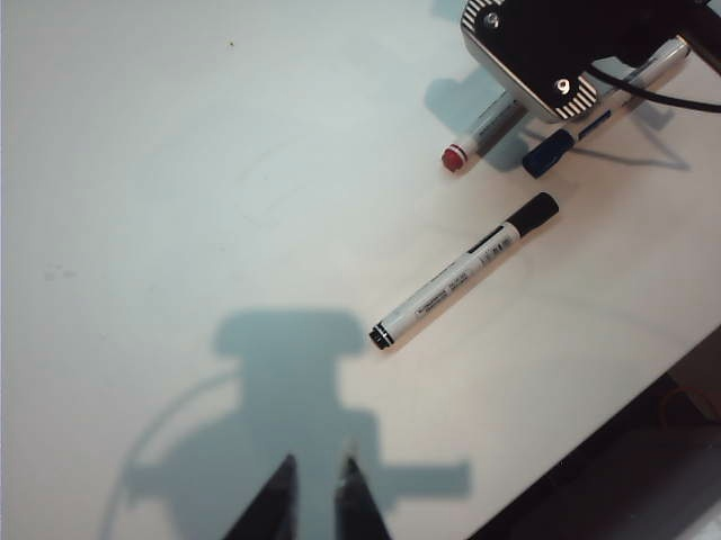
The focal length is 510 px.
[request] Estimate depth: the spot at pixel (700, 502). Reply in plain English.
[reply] From where the picture was taken, the spot at pixel (700, 502) is about 0.313m away.
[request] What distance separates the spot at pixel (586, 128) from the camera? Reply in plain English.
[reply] Seen from the camera, the spot at pixel (586, 128) lies at a depth of 0.331m.
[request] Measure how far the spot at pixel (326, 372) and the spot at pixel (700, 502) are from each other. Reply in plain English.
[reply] The distance from the spot at pixel (326, 372) to the spot at pixel (700, 502) is 0.242m.
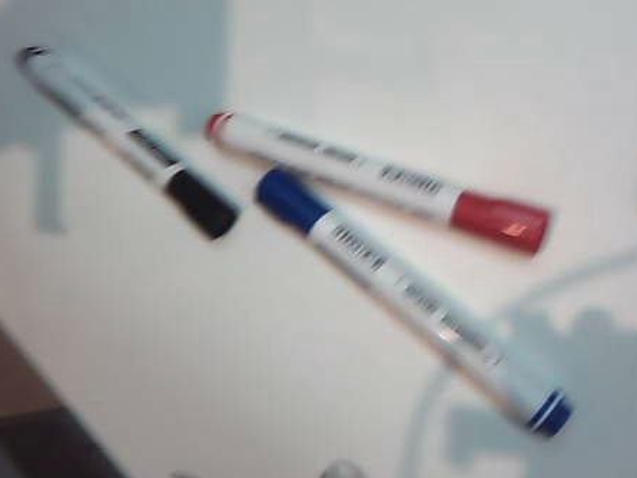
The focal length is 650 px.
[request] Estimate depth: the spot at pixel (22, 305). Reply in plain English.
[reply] From where the picture was taken, the spot at pixel (22, 305) is about 0.334m away.
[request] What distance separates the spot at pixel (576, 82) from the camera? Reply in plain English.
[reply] Seen from the camera, the spot at pixel (576, 82) lies at a depth of 0.229m.
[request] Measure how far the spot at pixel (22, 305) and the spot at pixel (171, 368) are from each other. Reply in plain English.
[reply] The distance from the spot at pixel (22, 305) to the spot at pixel (171, 368) is 0.095m.
